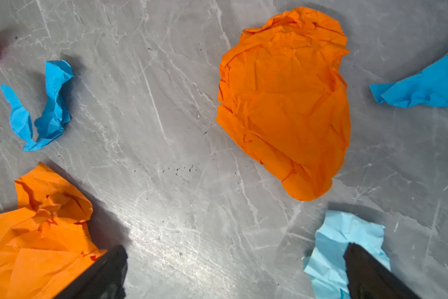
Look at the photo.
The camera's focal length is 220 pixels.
(1) If you were aiming the camera, would you swing it right or left to put the light blue scrap at pixel (343, 229) dead centre?
Solution: Right.
(2) Relative to the light blue scrap at pixel (343, 229), is steering to the left a move away from or toward it?
Solution: Away from.
(3) If the photo is cropped starting at the upper edge, would the light blue scrap at pixel (343, 229) be removed before the orange scrap at pixel (283, 109)?
Solution: No.
